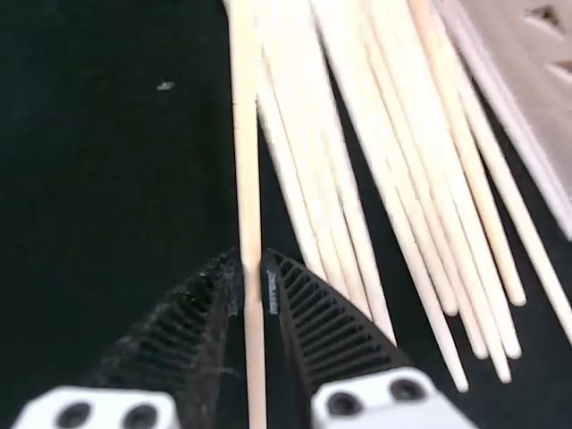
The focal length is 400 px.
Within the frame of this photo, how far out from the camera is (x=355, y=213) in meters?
0.136

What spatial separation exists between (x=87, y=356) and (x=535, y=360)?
17.1 cm

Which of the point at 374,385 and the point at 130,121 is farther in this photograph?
the point at 130,121

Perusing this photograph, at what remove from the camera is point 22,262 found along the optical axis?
4.90 inches

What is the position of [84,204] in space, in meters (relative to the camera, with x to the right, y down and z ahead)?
(-0.060, -0.002, 0.124)

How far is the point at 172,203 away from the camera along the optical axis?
12.8cm

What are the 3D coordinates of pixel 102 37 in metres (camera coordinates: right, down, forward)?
(-0.050, -0.048, 0.115)

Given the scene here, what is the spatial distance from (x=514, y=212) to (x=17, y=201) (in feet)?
0.540

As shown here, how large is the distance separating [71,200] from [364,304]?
4.04 inches

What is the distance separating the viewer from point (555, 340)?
0.165 metres

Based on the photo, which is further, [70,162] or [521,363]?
[521,363]

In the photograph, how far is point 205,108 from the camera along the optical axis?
0.123 meters

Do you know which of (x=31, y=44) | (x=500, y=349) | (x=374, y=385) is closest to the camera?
(x=374, y=385)

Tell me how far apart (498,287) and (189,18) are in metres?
0.140

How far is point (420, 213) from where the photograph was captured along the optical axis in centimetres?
13.9

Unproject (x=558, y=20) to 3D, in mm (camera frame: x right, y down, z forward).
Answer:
(77, -53, 112)

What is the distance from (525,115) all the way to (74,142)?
146 millimetres

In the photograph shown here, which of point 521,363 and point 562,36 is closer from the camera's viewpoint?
point 562,36

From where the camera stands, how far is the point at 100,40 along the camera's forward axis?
0.115 meters

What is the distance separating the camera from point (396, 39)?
12.5 centimetres

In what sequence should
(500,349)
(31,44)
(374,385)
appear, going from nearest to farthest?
(374,385), (31,44), (500,349)

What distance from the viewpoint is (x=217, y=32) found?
0.391 feet

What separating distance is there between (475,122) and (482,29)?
2.9 cm
